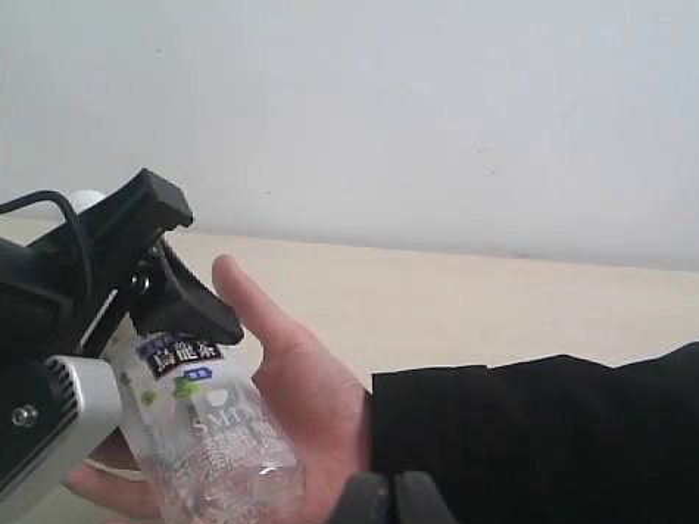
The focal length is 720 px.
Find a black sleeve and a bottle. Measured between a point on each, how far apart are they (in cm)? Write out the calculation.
Black sleeve: pixel (626, 457), depth ≈ 32.0 cm
Bottle: pixel (212, 442), depth ≈ 25.5 cm
Difference in the image plane ≈ 16.7 cm
Depth difference = 32.0 - 25.5 = 6.5 cm
Straight-line distance = √(difference in the image plane² + depth difference²) = √(16.7² + 6.5²) = 17.9 cm
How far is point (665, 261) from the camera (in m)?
0.708
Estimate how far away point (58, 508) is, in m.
0.383
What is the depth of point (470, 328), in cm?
57.1
